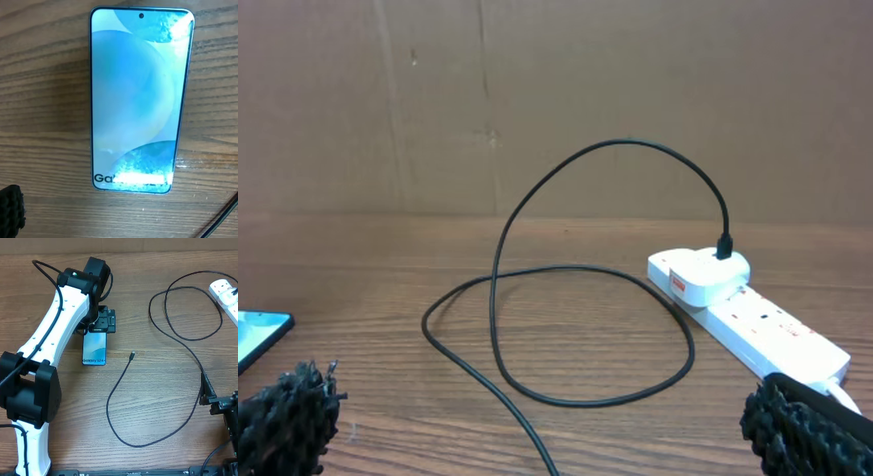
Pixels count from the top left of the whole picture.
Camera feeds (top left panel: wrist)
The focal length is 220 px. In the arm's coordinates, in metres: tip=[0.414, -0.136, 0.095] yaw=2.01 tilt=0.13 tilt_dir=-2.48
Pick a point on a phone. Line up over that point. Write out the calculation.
Phone: pixel (140, 100)
Spot straight below the gripper: (130, 125)
Error right in the image ≈ 0.008 m
Error up in the image ≈ 0.023 m
Image right, in the arm's axes = (cos(yaw), sin(yaw)) = (cos(2.01), sin(2.01)) = (-0.425, 0.905)
Image up, in the arm's axes = (-sin(yaw), cos(yaw)) = (-0.905, -0.425)
Move = error right × image right + error up × image up = 0.008 × (-0.425, 0.905) + 0.023 × (-0.905, -0.425) = (-0.024, -0.003) m
New position = tip + move = (0.414, -0.136) + (-0.024, -0.003) = (0.390, -0.139) m
Distance to move = √((-0.024)² + (-0.003)²) = 0.024 m
Lined up before the move (within 0.02 m)? 0.024 ≥ 0.02, so no
